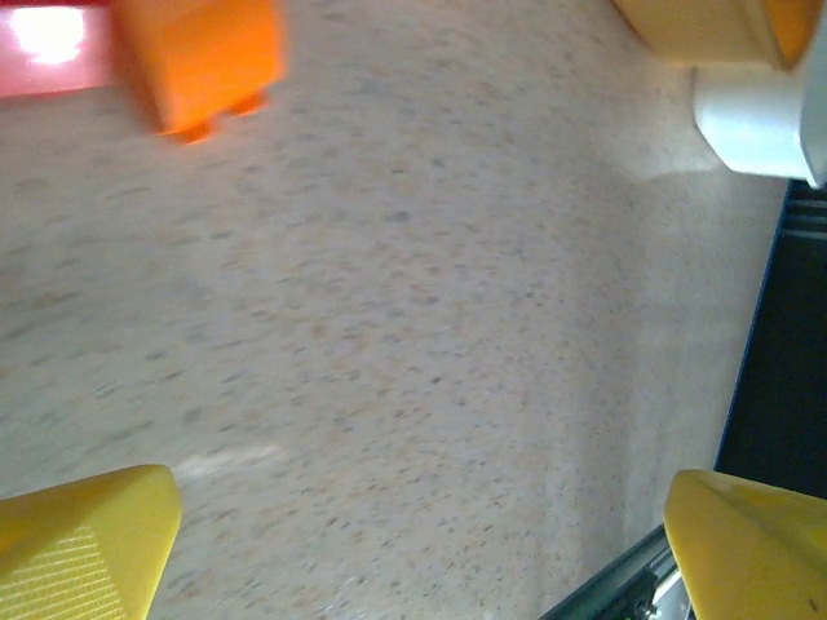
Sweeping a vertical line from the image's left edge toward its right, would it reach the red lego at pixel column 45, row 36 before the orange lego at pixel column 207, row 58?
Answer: yes
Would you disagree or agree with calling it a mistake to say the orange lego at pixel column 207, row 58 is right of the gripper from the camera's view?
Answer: agree
